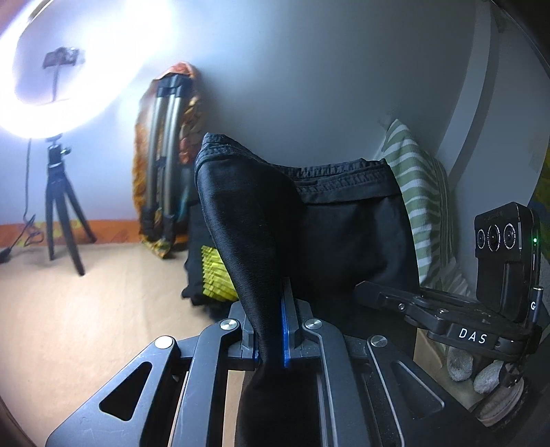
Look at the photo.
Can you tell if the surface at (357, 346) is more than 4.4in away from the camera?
nope
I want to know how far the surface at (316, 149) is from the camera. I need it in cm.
44.5cm or so.
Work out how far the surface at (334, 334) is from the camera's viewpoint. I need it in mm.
Close to 72mm.
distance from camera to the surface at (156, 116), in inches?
9.3in from the camera.
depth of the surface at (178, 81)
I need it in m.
The depth is 0.212m.
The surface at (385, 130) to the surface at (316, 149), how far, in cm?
~24.4cm
